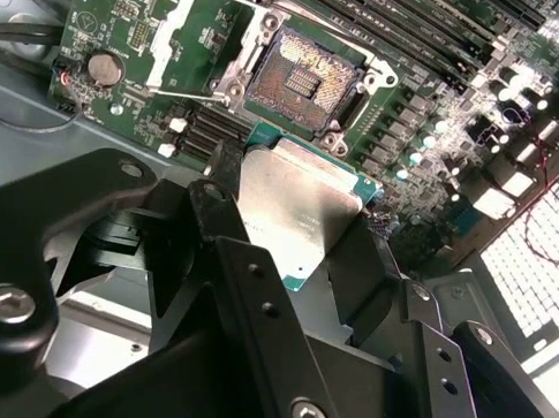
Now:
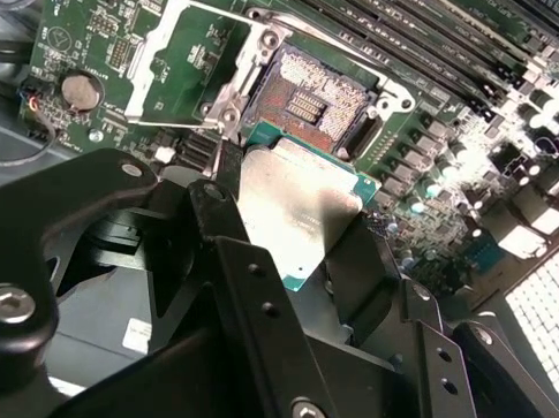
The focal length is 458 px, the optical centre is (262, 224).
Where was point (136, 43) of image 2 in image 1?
[154, 25]
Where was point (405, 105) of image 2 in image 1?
[389, 81]
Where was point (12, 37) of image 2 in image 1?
[44, 21]
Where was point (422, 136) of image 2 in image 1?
[404, 108]
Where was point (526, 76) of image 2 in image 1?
[493, 54]
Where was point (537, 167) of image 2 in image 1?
[507, 136]
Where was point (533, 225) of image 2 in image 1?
[503, 188]
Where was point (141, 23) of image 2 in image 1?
[158, 8]
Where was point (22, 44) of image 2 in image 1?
[53, 27]
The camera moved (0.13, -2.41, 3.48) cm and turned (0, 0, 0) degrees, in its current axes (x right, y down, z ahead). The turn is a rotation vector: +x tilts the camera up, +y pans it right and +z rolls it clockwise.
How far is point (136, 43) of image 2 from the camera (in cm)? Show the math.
Same point in image 1: (154, 25)
Lens distortion: small
Without the rotation = (154, 25) rotated by (0, 0, 0) degrees = (154, 25)
Parallax in x = 154 - 136 = 18 px
Pixels from centre = 154 - 262 = -108 px
Depth = (focal length · move right - pixels from centre · move ahead) / parallax = (458 · 0.13 - (-108) · 3.48) / 18 = (59.54 - (-375.84)) / 18 = 435.38 / 18 = 24.2 cm
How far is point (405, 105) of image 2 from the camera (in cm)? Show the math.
Same point in image 1: (389, 81)
Lens distortion: small
Without the rotation = (389, 81) rotated by (0, 0, 0) degrees = (389, 81)
Parallax in y = 81 - 105 = -24 px
Pixels from centre = 81 - 224 = -143 px
Depth = (focal length · move down - pixels from centre · move ahead) / parallax = (458 · (-2.41) - (-143) · 3.48) / (-24) = (-1103.78 - (-497.64)) / (-24) = -606.14 / (-24) = 25.3 cm
